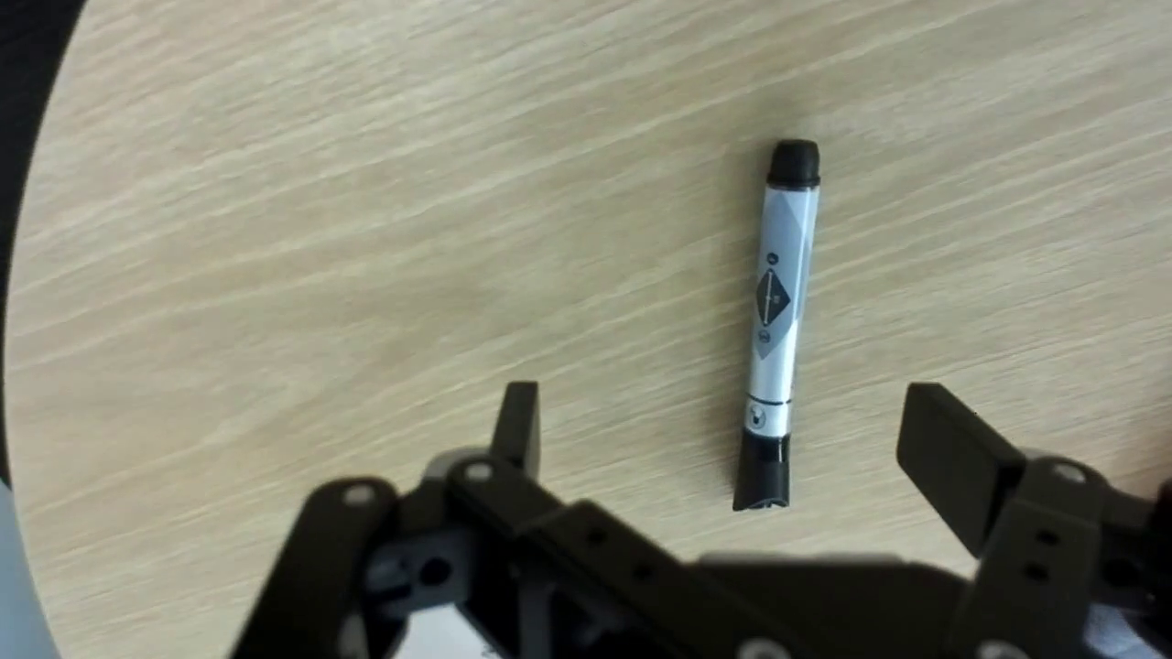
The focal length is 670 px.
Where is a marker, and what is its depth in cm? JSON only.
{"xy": [791, 184], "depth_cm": 20.1}
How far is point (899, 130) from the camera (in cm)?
20.4
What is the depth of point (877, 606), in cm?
8.7
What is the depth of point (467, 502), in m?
0.108
